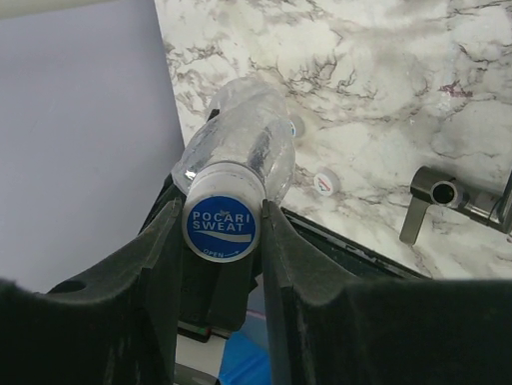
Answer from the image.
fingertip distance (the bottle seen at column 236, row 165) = 1.8 centimeters
